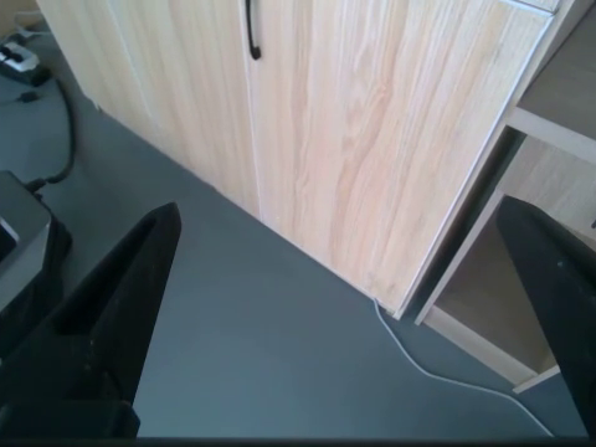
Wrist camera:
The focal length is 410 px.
Q1. Who's farther from the camera here, the cabinet at (361, 124) or the spot at (247, 241)? Format: JSON
A1. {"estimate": "spot at (247, 241)"}

Q2. depth of the spot at (424, 27)
(in cm) Round it. Format: JSON
A2. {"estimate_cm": 51}

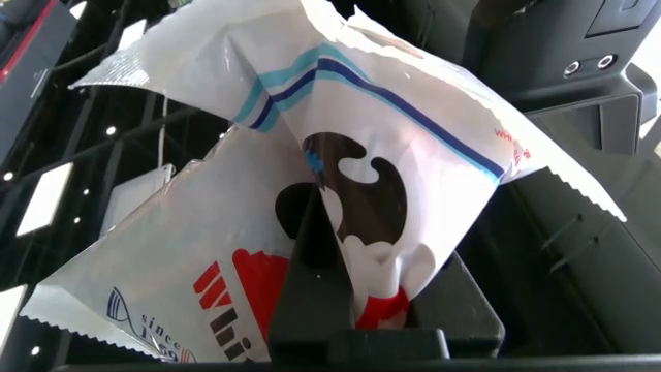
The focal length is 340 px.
Q3. Who's farther from the camera here, the spot at (621, 81) or the spot at (575, 25)? Format: JSON
A3. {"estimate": "spot at (621, 81)"}

Q4. depth of the spot at (275, 231)
(in cm) Round it. Format: JSON
A4. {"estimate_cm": 11}

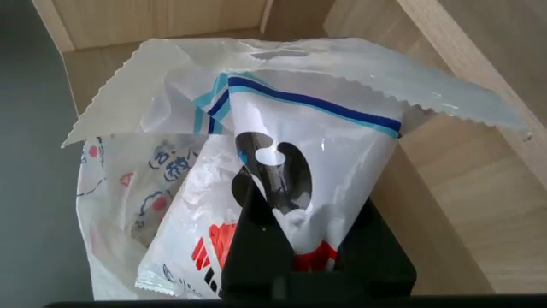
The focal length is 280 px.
Q5. Who's farther from the camera here, the spot at (22, 107) or the bag at (128, 162)? Format: JSON
A5. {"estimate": "spot at (22, 107)"}

Q6. depth of the spot at (43, 239)
(in cm) Round it. Format: JSON
A6. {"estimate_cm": 88}

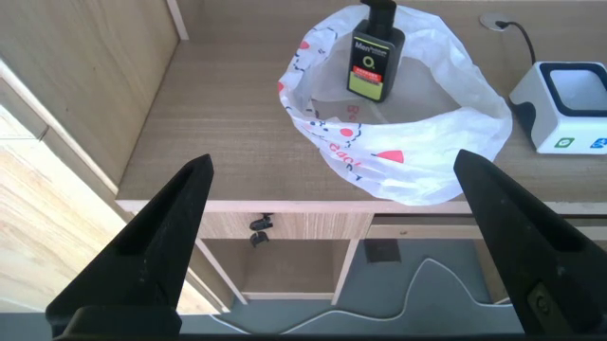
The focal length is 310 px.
Q7. Who's farther from the camera here, the spot at (249, 317) or the bag at (398, 152)? Format: JSON
A7. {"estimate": "spot at (249, 317)"}

Q8. depth of the spot at (19, 119)
(in cm) Round it. Format: JSON
A8. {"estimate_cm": 26}

